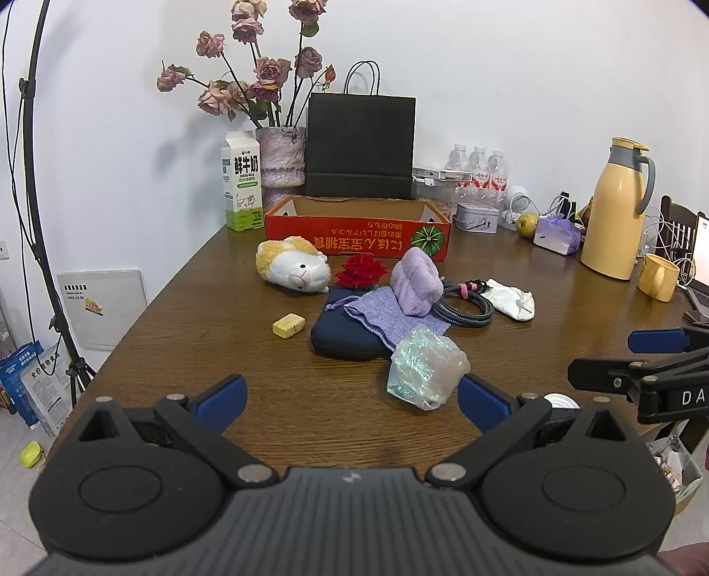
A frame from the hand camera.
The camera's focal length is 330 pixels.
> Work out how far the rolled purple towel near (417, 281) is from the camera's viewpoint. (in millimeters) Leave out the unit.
366
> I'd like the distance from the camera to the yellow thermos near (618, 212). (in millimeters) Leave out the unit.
515
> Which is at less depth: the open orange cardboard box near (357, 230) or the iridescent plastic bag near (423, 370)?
iridescent plastic bag
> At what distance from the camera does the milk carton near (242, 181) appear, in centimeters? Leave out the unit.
68.0
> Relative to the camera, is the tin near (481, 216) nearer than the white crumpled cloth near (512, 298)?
no
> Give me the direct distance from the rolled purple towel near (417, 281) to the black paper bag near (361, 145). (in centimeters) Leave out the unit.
49.0
